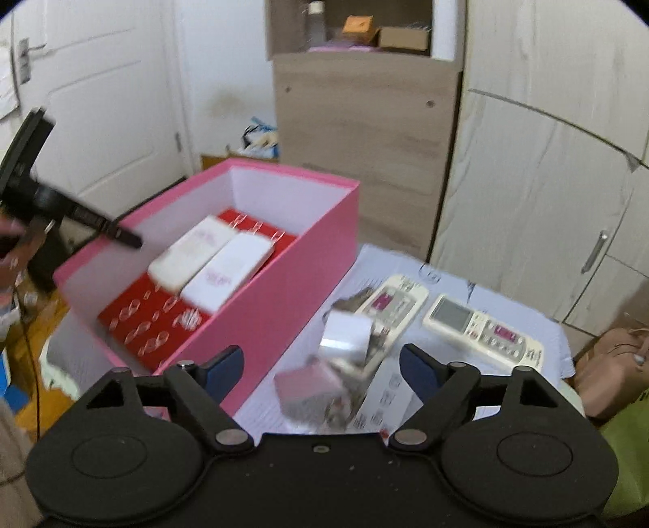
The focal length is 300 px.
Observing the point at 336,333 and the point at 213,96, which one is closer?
the point at 336,333

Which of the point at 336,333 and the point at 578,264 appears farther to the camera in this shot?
the point at 578,264

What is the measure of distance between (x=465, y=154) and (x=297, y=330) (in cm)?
46.9

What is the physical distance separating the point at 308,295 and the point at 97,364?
0.835ft

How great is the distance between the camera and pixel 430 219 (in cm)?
66.0

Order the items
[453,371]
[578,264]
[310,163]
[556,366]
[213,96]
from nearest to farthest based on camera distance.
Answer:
[453,371]
[556,366]
[578,264]
[310,163]
[213,96]

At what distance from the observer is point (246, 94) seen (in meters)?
1.127

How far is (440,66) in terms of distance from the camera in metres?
0.436

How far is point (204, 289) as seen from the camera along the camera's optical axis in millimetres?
324

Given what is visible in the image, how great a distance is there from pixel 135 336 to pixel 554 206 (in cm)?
70.4

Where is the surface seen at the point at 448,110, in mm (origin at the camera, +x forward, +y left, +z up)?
(483, -252, 336)

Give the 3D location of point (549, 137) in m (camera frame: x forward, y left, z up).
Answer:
(0.379, -0.410, 0.259)

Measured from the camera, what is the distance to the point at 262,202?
408 millimetres

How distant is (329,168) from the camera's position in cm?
72.9

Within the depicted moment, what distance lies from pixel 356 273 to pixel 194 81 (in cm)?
146.3

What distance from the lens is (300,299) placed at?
284 mm

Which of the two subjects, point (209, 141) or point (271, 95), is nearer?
point (271, 95)

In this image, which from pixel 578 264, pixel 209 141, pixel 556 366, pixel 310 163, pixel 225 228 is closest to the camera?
pixel 556 366

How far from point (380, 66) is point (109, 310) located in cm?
63.8

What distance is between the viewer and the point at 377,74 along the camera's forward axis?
20.19 inches

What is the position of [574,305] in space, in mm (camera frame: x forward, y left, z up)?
(520, -595, -53)

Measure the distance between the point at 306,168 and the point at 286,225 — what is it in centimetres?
42.5

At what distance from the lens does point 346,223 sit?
1.046 feet
